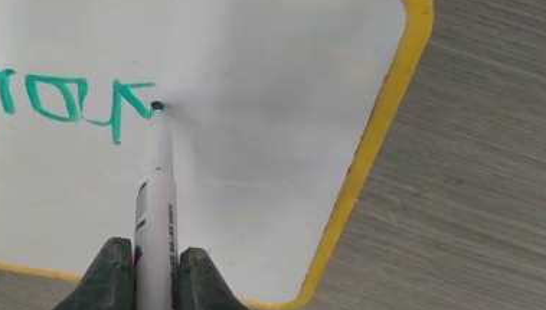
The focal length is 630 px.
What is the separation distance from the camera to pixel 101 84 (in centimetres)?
17.6

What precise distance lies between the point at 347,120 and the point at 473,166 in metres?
0.172

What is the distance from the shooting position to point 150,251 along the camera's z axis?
0.126m

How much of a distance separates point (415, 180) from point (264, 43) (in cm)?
19.3

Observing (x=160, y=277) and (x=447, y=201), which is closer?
(x=160, y=277)

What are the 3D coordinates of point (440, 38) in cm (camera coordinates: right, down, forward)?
(8.0, -5.7, 32.7)

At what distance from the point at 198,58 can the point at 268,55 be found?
0.061ft

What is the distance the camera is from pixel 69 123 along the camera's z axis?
0.193 m

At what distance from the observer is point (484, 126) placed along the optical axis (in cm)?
33.1

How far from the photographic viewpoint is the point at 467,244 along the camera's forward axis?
33.5 centimetres

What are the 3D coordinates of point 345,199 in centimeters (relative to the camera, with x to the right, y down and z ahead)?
(2.3, 1.5, 21.6)

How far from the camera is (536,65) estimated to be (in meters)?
0.330

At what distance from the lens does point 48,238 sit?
0.266 metres

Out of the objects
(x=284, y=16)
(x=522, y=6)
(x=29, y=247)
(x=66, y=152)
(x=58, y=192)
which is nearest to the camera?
(x=284, y=16)

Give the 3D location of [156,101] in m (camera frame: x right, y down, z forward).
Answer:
(-0.034, -0.016, 0.181)

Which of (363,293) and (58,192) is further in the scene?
(363,293)

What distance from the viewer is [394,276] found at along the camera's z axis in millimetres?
335

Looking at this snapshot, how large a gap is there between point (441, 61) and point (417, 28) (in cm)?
18.7

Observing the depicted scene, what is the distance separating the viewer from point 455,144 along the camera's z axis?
331mm

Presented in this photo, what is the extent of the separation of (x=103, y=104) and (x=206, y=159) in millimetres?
40

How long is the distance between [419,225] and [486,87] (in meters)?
0.076

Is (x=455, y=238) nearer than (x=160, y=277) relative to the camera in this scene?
No

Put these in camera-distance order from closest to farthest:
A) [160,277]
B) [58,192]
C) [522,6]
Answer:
1. [160,277]
2. [58,192]
3. [522,6]
